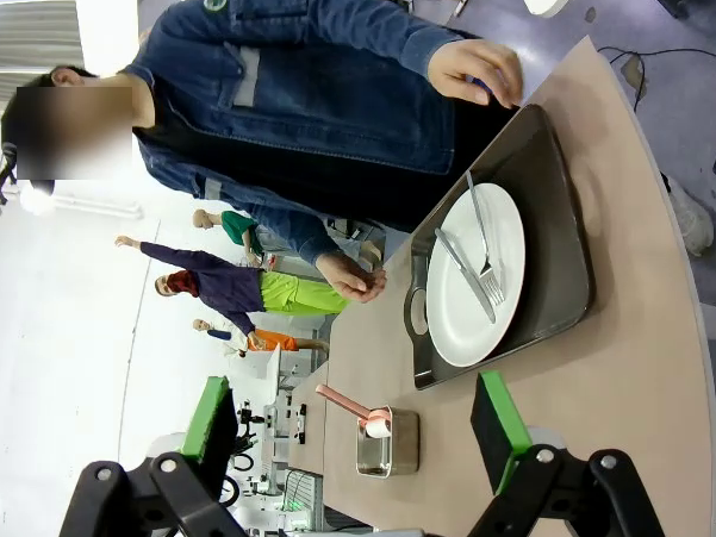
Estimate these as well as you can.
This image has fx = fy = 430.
1. From where this photo was taken, how far away is the surface at (434, 347)?
In camera coordinates, the surface at (434, 347) has a depth of 691 millimetres.
2. What's the distance between the surface at (465, 398) and the surface at (493, 248)?
A string stretched from the surface at (465, 398) to the surface at (493, 248) would measure 216 millimetres.
3. Looking from the camera, how much further away is the surface at (493, 248) than the surface at (673, 253)?
The difference in camera distance, the surface at (493, 248) minus the surface at (673, 253), is 248 millimetres.
4. How far is it from the surface at (673, 253) over to the surface at (17, 295)?
The actual distance between the surface at (673, 253) and the surface at (17, 295) is close to 5644 millimetres.
5. What's farther from the viewpoint: the surface at (17, 295) or the surface at (465, 398)?
Out of the surface at (17, 295) and the surface at (465, 398), the one further from the camera is the surface at (17, 295).
